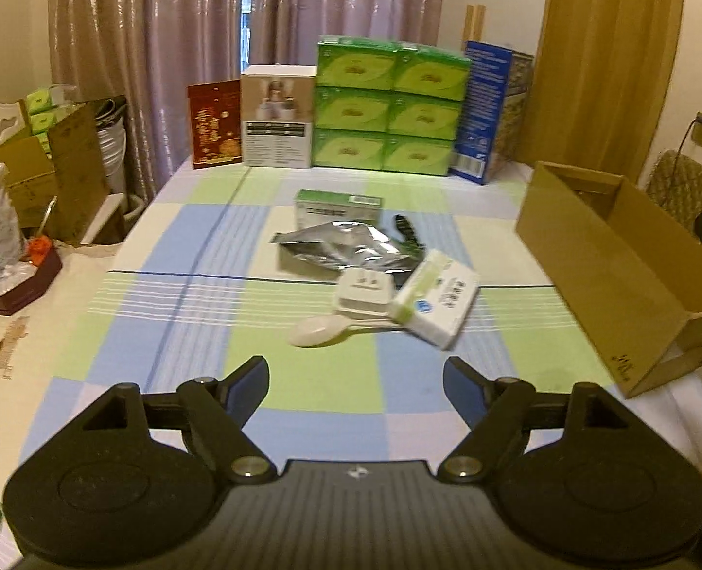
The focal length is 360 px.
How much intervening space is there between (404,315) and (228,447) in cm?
31.1

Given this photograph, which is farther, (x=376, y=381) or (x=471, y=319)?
(x=471, y=319)

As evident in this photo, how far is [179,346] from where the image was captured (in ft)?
1.128

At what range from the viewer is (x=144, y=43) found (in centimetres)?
110.7

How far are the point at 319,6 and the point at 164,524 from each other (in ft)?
5.289

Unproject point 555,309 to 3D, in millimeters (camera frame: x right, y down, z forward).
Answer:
(269, 34, 427)

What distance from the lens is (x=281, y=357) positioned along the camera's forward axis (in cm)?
34.9

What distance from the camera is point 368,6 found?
3.808 ft

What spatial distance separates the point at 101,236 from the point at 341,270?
1112mm

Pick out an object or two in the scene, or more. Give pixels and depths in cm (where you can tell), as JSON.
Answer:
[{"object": "white box", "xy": [277, 116], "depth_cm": 59.4}, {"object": "quilted chair", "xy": [695, 199]}, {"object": "open cardboard box", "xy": [623, 277], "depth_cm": 32.0}, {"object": "checked tablecloth", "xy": [170, 282], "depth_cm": 41.2}, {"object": "blue carton", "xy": [489, 109], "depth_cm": 58.6}, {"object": "black cable", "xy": [409, 231]}]

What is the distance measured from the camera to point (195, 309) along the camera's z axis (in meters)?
0.384

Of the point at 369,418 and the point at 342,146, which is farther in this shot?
the point at 342,146

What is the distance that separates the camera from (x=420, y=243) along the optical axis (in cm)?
49.5

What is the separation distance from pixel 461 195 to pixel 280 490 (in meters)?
0.650

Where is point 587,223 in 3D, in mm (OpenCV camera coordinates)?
(291, -74, 376)

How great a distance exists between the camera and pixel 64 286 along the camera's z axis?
0.735 meters

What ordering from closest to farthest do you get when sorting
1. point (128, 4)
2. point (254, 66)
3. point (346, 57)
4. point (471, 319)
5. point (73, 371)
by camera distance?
point (73, 371)
point (471, 319)
point (346, 57)
point (254, 66)
point (128, 4)

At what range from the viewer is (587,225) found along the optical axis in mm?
376
